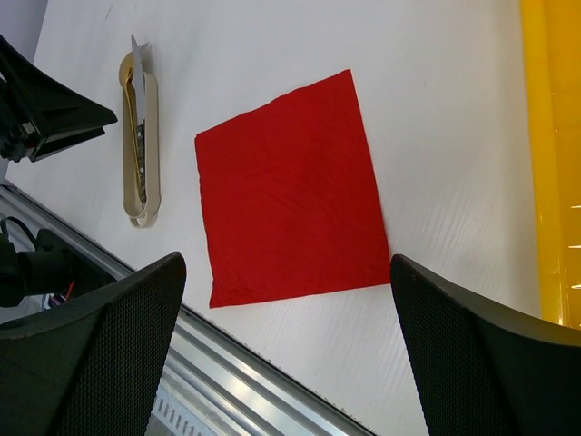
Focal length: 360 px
does the surface at column 155, row 74 exceed 8 inches in distance from the camera
Return a boolean.
=> true
What distance is the surface at column 254, row 396 from the camera at? Reply in plain English.
=> Measured from the camera, the surface at column 254, row 396 is 14.2 inches away.
Who's closer to the camera, the surface at column 502, row 319 or the surface at column 146, row 249? Reply in plain English.
=> From the camera's viewpoint, the closer of the surface at column 502, row 319 and the surface at column 146, row 249 is the surface at column 502, row 319.
Camera distance of the surface at column 438, row 396? Reply in plain English.
=> The distance between the camera and the surface at column 438, row 396 comes out to 4.0 inches.
Which is more close to camera, the surface at column 408, row 322 or the surface at column 546, row 129? Reply in plain English.
=> The surface at column 408, row 322 and the surface at column 546, row 129 differ in depth, and the closer of them is the surface at column 408, row 322.
